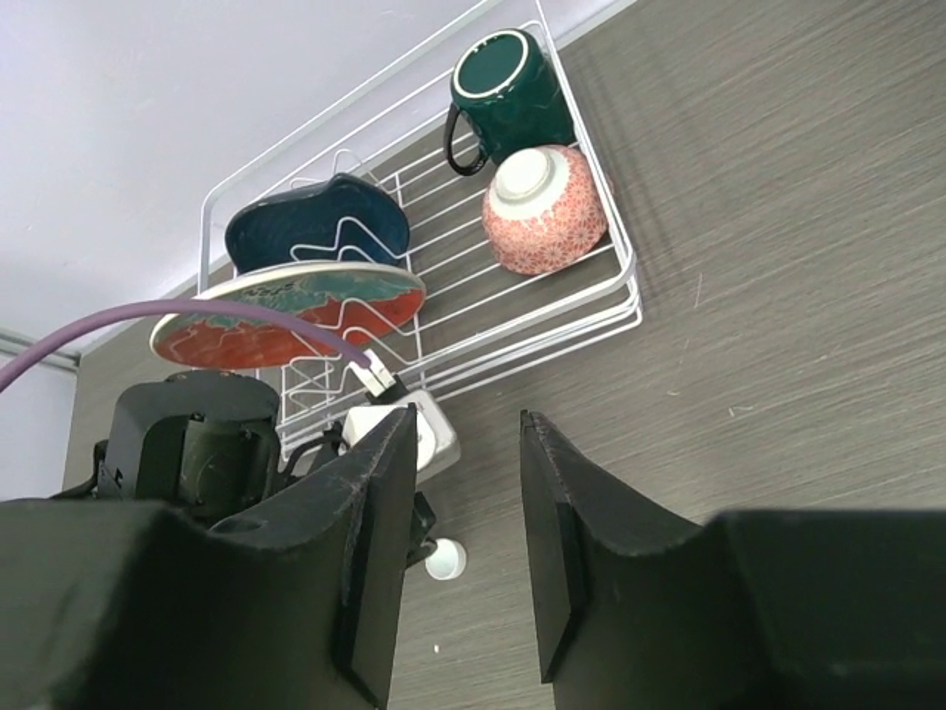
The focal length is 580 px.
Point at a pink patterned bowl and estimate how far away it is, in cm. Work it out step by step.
Location: (543, 213)
Edge pixels: (520, 151), (561, 268)
Apparent size = √((561 − 520)² + (268 − 151)²) = 124 px
Actual size ≈ 9.8 cm
Distance = focal length × actual size / apparent size = 580 × 9.8 / 124 = 45.8 cm
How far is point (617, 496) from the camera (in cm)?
8.9
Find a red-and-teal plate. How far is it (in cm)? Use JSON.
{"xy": [306, 289], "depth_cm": 44.9}
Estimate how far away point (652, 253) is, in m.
0.462
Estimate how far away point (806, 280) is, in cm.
39.7
